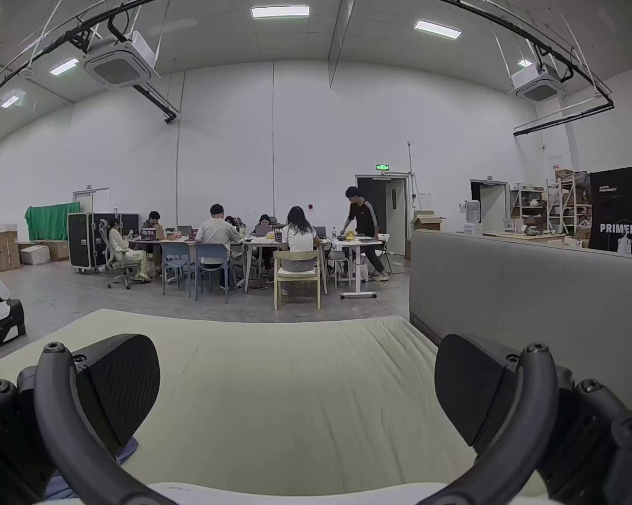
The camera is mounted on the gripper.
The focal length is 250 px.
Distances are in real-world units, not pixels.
The vector from point (274, 319) to point (327, 53) has a length of 6.4 meters.
Point (495, 160) is at a depth of 6.4 meters.
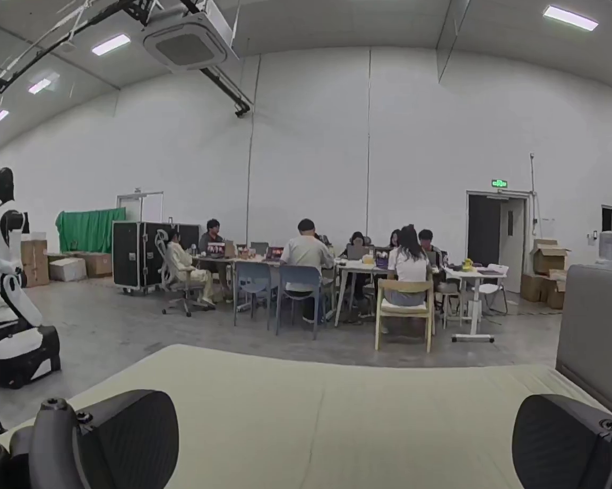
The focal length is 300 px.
The vector from point (128, 286) to point (183, 363) has a length of 4.2 meters.
Point (240, 137) is at a depth of 6.4 meters.
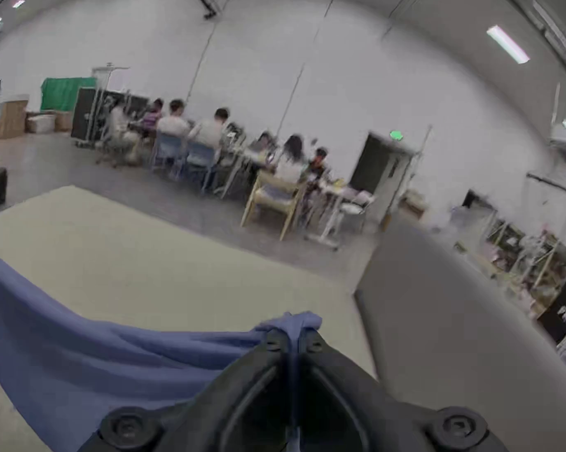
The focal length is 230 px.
The vector from point (274, 124) to point (334, 252) has a length of 3.7 meters.
Point (305, 161) is at a depth of 2.8 meters.
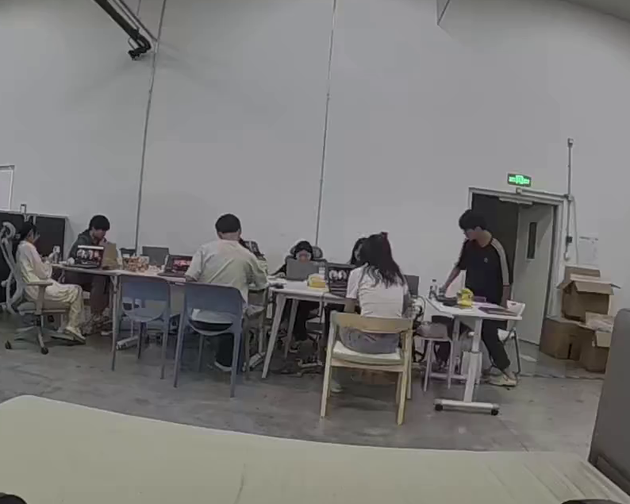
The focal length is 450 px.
The vector from point (136, 106) to point (606, 19) has a length of 7.6 meters.
Point (406, 9) is at a depth of 5.9 meters.
